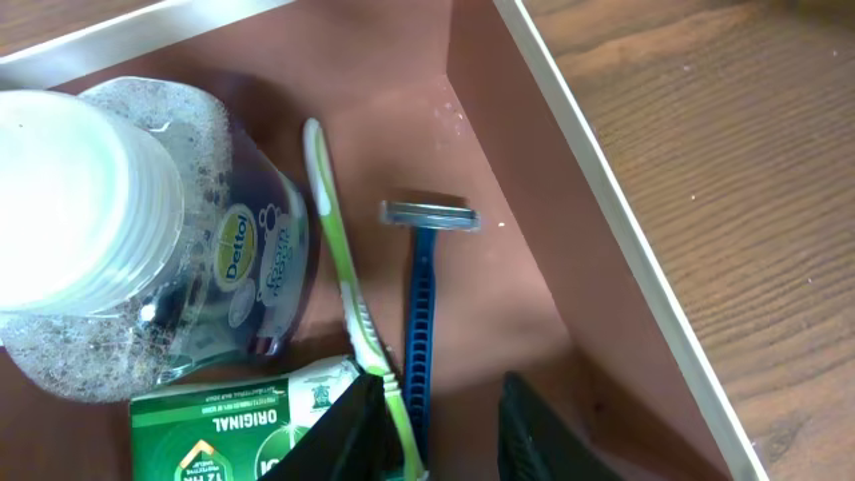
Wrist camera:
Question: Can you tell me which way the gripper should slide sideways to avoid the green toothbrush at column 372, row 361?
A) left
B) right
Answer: B

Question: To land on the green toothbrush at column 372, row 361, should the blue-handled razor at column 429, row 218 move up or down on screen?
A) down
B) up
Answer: A

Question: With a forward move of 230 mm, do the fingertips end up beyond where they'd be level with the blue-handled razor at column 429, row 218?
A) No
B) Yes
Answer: B

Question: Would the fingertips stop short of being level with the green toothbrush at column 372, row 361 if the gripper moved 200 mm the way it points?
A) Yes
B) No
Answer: B

